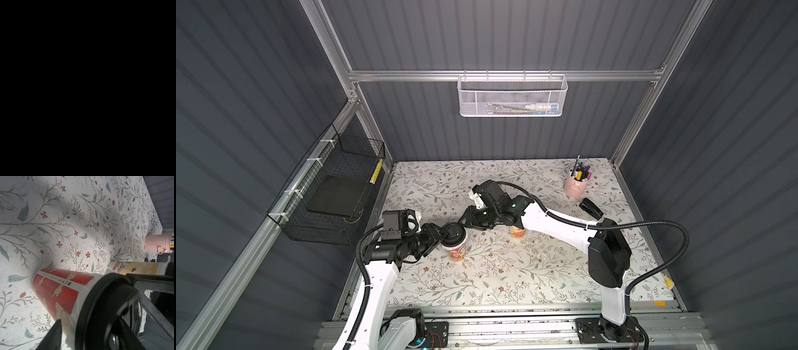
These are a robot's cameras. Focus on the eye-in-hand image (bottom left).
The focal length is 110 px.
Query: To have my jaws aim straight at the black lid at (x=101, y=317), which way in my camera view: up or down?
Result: up
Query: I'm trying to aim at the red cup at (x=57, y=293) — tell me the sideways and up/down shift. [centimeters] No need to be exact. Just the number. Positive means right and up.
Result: [-4, 0]
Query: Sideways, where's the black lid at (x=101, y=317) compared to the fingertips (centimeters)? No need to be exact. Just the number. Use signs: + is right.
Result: 1
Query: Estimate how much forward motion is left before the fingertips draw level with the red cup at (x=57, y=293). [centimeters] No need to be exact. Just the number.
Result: 3
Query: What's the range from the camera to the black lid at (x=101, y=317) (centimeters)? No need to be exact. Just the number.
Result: 8
